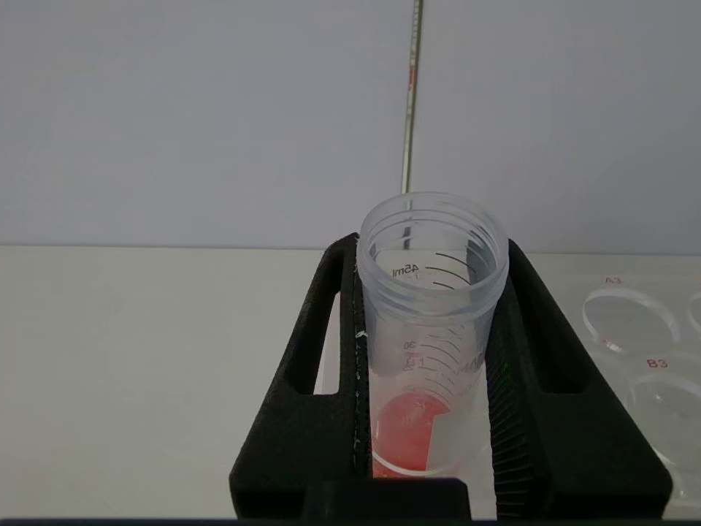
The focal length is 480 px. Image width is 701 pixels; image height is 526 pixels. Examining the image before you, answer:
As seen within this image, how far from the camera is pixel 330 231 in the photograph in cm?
28.0

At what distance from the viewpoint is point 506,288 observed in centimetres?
10.2

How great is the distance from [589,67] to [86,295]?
27.7cm

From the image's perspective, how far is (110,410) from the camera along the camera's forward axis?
208mm

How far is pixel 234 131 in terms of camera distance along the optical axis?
0.243 m

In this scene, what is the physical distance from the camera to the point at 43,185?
270 mm

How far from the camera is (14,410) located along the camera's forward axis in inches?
8.26

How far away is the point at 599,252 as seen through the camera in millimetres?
284

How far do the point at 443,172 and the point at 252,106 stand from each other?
0.102 metres

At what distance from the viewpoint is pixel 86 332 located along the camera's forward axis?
24.2cm

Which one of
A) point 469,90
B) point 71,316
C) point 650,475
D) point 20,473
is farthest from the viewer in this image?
point 71,316

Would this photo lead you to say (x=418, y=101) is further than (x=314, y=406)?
Yes

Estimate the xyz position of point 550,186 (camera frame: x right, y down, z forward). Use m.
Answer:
(0.110, -0.042, 0.256)

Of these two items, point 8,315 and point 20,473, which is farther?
point 8,315

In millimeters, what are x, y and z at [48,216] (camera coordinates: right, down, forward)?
(-172, -26, 283)

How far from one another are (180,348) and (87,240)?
0.363 ft

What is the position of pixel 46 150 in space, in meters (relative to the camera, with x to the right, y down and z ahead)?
(-0.156, -0.058, 0.255)

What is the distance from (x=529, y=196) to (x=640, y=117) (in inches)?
2.58

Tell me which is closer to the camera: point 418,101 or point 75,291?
point 418,101

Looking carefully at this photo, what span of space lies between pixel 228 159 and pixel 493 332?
0.191m

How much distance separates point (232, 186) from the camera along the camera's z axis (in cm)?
26.4

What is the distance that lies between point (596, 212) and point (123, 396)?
262 millimetres

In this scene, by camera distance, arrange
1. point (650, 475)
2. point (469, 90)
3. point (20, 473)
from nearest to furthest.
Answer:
point (650, 475) → point (20, 473) → point (469, 90)
